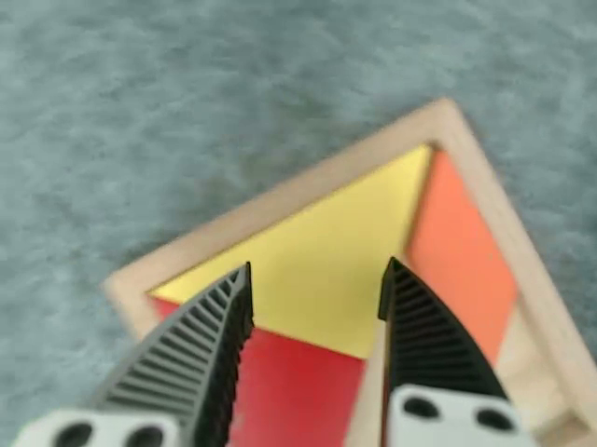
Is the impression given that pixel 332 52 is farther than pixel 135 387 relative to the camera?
Yes

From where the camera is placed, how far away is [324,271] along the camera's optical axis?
0.13 m

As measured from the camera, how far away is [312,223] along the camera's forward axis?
0.430 feet

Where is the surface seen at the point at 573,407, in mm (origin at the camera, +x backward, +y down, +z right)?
(-136, 59, 89)

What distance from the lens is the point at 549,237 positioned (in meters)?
0.14

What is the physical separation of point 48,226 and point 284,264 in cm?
8.0

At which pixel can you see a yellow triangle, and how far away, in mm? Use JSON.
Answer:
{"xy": [322, 262], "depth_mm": 132}

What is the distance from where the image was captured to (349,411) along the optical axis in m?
0.14

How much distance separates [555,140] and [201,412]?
134mm

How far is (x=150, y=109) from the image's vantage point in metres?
0.14

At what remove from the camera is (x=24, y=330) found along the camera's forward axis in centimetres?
14.1

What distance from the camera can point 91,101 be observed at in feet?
0.46

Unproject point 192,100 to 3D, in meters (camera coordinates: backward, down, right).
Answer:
(-0.140, -0.041, -0.034)

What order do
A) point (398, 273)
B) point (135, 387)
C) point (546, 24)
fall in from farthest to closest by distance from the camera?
point (546, 24)
point (398, 273)
point (135, 387)

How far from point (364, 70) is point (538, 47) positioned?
0.188 ft

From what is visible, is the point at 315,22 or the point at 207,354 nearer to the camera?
the point at 207,354

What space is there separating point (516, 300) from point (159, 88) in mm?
135

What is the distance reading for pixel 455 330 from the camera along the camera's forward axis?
9.5 centimetres
